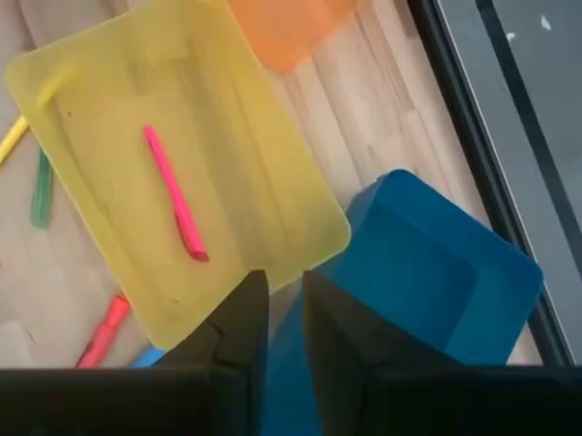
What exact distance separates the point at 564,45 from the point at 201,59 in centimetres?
182.2

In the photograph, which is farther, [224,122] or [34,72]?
[224,122]

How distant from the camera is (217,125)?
15.02 inches

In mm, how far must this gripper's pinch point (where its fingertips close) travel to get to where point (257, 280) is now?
16

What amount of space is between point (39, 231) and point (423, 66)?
43.3cm

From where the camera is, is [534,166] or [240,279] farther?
[534,166]

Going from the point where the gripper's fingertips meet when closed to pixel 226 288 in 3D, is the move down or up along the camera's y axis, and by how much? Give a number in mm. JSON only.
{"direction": "down", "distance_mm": 49}

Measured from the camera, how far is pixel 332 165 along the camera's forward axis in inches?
16.35

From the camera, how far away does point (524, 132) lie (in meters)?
1.59

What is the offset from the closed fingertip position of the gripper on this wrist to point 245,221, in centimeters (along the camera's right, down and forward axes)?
(-4.4, -1.6, 27.2)

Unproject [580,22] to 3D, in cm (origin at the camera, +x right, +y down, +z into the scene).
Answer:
(115.7, -78.9, 170.6)

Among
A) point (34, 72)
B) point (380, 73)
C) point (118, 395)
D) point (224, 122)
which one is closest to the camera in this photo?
point (118, 395)

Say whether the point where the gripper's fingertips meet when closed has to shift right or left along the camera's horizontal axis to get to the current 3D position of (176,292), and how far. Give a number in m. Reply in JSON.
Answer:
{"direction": "left", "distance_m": 0.106}

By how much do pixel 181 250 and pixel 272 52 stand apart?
0.727 ft

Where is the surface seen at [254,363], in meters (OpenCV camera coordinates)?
(-0.006, 0.023, 0.061)

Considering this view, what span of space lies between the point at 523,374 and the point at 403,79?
454mm

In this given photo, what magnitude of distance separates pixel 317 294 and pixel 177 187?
0.29 metres

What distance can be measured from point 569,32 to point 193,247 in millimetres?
1948

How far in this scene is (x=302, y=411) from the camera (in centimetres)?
38.3

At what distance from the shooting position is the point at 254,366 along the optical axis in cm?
6.1

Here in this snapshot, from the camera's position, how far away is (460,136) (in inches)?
18.12

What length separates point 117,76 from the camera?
0.36 m

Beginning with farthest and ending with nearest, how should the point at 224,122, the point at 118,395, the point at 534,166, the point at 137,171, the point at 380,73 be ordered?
the point at 534,166 > the point at 380,73 > the point at 224,122 > the point at 137,171 > the point at 118,395

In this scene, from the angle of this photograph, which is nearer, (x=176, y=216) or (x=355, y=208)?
(x=176, y=216)

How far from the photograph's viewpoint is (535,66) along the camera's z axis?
162.6cm

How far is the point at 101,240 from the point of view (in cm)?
34.2

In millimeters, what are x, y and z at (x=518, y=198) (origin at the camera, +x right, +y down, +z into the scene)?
(847, -75, 1562)
